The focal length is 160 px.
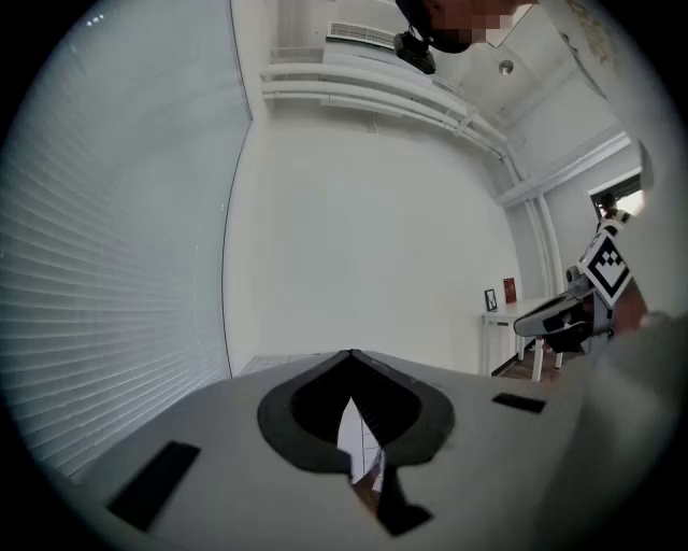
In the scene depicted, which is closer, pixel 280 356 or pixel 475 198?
pixel 280 356

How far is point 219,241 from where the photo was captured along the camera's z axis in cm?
63.1

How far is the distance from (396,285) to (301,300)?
24.31 inches

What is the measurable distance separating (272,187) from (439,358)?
1.744 m

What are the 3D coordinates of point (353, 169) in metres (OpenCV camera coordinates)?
(0.062, -0.825, 1.146)

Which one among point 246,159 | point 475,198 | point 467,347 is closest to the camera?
point 246,159

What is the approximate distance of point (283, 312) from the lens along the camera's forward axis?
92.2 centimetres

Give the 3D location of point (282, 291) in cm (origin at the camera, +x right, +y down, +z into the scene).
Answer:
(-38.0, 10.1, 93.8)

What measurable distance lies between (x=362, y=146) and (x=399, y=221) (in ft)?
2.529

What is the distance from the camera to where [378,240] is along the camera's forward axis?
1083mm

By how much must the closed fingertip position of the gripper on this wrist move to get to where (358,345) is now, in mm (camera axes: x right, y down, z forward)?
(75, 394, 850)

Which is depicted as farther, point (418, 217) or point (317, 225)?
point (418, 217)

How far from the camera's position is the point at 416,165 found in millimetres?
1276

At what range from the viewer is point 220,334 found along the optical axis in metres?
0.577

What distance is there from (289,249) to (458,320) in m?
1.350

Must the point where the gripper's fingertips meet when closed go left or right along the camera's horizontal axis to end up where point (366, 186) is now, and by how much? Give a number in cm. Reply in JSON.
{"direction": "right", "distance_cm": 15.0}

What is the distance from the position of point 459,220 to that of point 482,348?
1170mm

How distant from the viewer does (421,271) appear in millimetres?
1105

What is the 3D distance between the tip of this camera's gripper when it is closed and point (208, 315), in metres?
0.685

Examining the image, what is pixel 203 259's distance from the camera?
517 mm

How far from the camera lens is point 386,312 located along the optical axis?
1.017 meters

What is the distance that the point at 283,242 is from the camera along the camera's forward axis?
98.2 cm

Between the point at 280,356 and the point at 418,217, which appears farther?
the point at 418,217

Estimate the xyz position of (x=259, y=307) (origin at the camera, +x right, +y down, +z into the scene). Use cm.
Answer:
(-51.5, 19.8, 90.1)

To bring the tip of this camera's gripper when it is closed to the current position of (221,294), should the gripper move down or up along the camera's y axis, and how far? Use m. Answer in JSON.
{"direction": "down", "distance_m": 0.036}

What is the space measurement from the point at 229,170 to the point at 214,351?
87.6 cm

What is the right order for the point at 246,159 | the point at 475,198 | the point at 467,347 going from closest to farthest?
the point at 246,159 < the point at 467,347 < the point at 475,198
